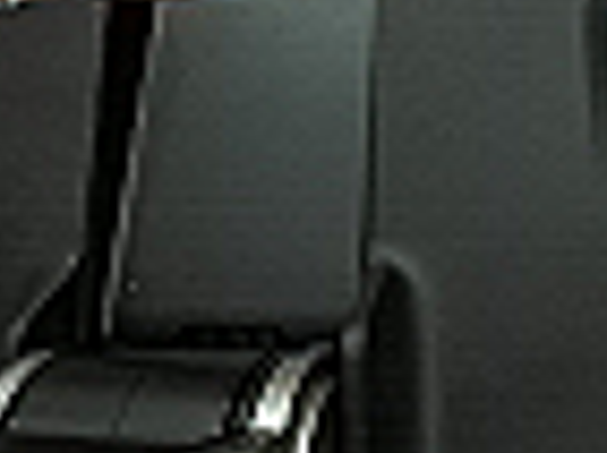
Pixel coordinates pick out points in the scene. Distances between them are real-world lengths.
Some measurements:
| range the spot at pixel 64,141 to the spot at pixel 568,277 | 336 mm |
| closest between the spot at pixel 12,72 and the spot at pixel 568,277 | the spot at pixel 568,277 |
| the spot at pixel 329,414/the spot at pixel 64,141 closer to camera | the spot at pixel 329,414 |
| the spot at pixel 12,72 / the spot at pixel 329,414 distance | 334 mm |
